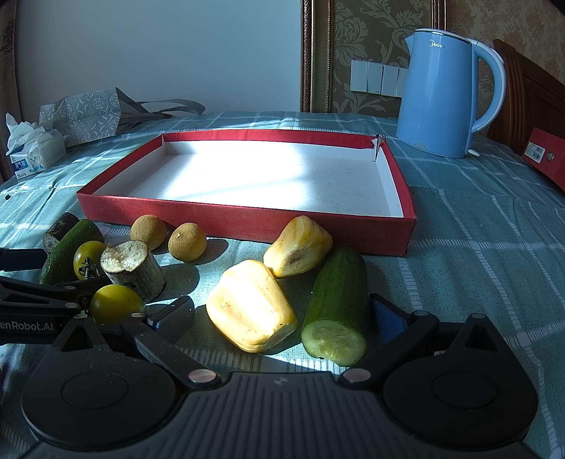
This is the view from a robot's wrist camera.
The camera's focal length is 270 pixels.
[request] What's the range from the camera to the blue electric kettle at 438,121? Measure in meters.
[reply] 0.367 m
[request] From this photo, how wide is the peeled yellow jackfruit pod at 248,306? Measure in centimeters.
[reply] 4.0 cm
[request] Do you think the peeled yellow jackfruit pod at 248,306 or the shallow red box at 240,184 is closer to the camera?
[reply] The peeled yellow jackfruit pod
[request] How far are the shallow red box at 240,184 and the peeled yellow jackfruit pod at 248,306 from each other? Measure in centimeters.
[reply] 17.3 cm
